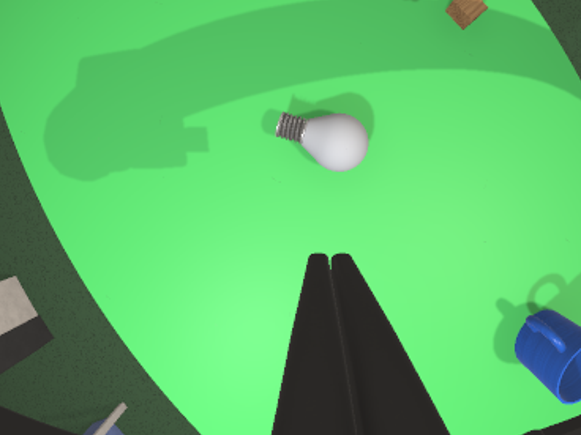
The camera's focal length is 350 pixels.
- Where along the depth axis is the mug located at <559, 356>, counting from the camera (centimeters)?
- Around 27.1 cm
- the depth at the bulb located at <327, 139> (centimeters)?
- Around 29.6 cm
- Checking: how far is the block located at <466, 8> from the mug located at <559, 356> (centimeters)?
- Around 37.4 cm
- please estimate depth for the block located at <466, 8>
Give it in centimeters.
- Around 28.9 cm
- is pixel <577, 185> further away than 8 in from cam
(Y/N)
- Y
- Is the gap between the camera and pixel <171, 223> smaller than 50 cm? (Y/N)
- Y
